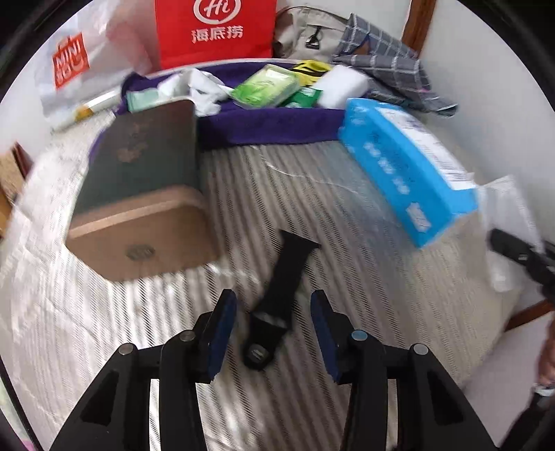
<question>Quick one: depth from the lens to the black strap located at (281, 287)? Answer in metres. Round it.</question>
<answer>~0.13 m</answer>
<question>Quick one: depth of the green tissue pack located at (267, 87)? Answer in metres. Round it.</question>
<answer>~0.21 m</answer>
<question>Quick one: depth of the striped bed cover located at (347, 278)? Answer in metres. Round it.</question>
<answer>~0.14 m</answer>
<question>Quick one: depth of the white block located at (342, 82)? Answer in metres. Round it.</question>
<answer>~0.21 m</answer>
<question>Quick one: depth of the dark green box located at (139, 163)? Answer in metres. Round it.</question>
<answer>~0.09 m</answer>
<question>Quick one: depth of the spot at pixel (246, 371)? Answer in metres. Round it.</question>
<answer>~0.11 m</answer>
